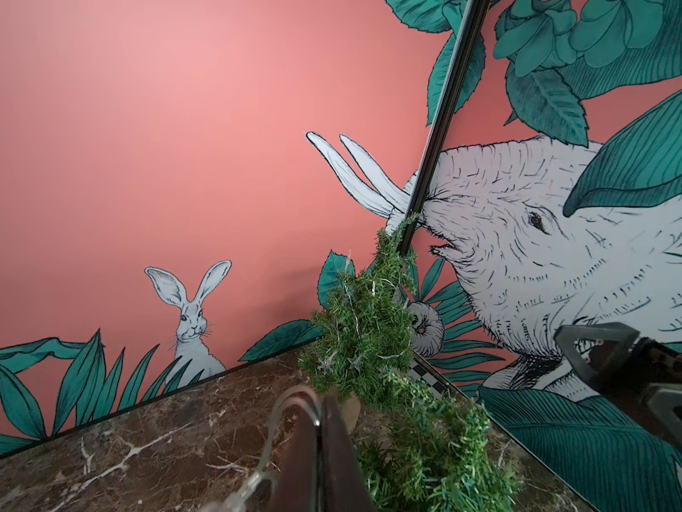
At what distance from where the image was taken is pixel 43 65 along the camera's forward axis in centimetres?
32.4

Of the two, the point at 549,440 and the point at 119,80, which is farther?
the point at 549,440

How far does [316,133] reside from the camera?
0.63 m

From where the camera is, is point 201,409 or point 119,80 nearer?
point 119,80

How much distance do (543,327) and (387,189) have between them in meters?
0.50

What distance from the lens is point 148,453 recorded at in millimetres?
509

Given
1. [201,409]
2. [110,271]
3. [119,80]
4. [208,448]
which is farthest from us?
[201,409]

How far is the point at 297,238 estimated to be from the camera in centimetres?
71.8

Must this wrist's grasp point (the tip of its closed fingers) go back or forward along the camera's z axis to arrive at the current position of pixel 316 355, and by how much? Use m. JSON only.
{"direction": "forward", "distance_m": 0.439}

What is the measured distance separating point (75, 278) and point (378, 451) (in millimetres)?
515

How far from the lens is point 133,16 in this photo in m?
0.36

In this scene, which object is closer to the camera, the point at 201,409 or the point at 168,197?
the point at 168,197

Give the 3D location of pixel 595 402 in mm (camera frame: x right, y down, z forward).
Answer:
(548, 296, 674)

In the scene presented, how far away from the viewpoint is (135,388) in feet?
1.91

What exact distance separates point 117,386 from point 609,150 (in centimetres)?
108.0

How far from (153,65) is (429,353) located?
3.255 feet

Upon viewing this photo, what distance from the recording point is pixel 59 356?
0.46 m

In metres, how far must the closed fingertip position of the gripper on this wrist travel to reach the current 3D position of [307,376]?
0.70

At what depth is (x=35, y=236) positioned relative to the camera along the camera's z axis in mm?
380

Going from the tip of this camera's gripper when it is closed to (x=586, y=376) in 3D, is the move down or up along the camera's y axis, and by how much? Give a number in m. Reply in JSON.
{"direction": "down", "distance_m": 0.059}

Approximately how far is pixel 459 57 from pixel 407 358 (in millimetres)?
735

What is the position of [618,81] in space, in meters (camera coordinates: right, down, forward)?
(0.528, -0.312, 0.583)

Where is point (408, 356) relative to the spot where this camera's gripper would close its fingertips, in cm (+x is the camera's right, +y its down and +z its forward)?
(13.1, 12.7, 45.7)

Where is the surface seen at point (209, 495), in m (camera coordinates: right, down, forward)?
(-0.227, 0.384, 0.484)

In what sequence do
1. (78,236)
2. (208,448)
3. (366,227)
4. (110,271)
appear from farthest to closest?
(366,227)
(208,448)
(110,271)
(78,236)

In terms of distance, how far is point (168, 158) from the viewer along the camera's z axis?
457mm

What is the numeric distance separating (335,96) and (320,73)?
0.190 feet
